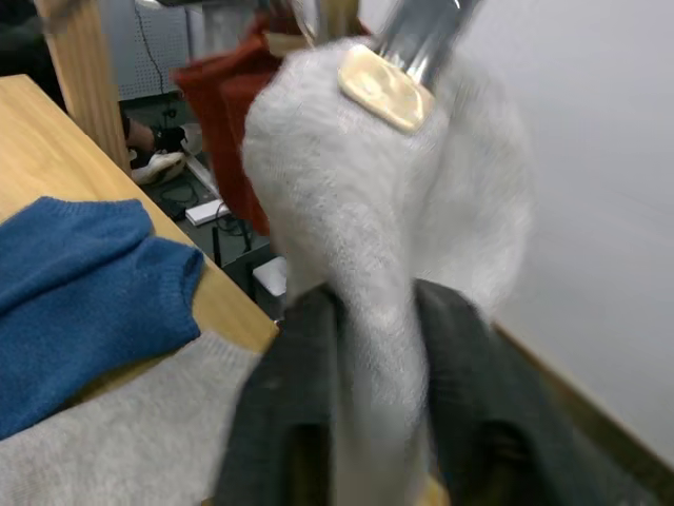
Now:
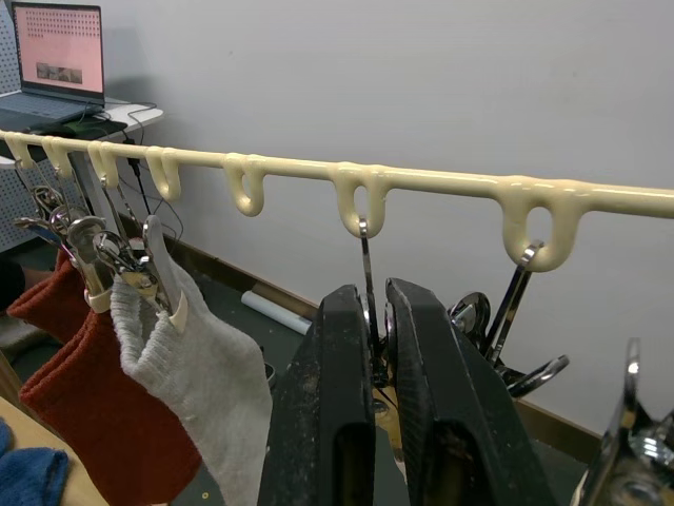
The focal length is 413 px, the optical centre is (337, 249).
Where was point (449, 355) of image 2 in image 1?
on the gripper
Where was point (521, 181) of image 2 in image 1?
moved
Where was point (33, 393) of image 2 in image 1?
moved
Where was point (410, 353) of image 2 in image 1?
on the gripper
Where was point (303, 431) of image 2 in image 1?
on the gripper
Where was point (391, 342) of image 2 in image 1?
on the gripper
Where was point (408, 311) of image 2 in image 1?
on the gripper
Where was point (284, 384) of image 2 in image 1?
on the gripper
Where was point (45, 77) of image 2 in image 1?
out of view
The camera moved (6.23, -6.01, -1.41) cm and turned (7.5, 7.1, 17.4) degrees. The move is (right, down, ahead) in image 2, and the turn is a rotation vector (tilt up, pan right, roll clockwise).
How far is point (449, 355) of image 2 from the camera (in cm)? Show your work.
Match in image 1: it moves with the camera, so can't triangulate
Depth ≈ 7.0 cm
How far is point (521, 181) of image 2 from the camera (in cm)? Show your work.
Match in image 1: it moved, so can't triangulate
Depth ≈ 9.7 cm
